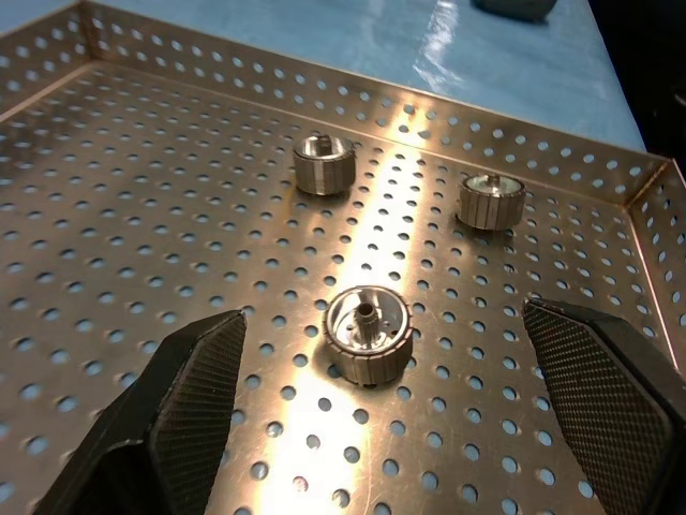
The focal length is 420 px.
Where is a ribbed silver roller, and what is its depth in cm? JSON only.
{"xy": [491, 199], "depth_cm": 21.9}
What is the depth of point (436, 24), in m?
0.436
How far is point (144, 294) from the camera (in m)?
0.190
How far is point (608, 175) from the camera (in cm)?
26.4
